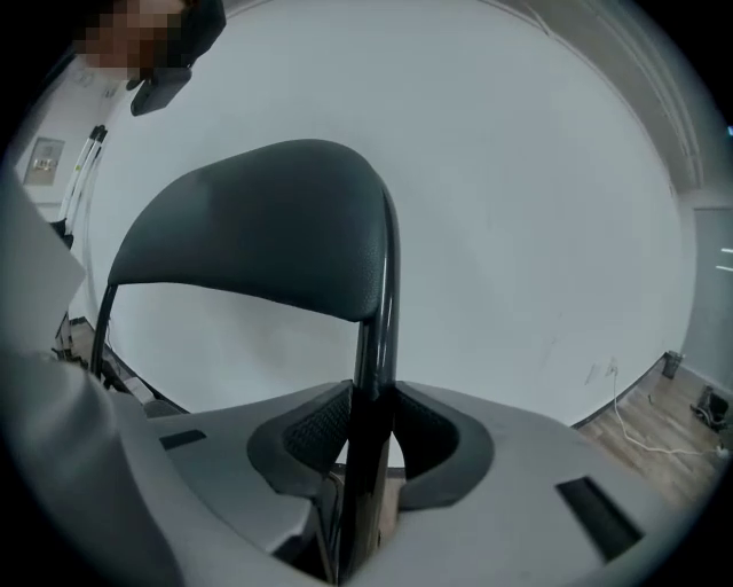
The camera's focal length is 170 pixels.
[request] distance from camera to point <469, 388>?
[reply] 0.335m
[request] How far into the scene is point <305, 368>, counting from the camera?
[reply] 0.329m
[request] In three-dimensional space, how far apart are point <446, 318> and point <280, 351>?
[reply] 0.336m
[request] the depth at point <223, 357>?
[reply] 0.322m
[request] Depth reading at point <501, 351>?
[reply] 0.323m
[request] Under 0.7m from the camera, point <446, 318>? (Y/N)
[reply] Y
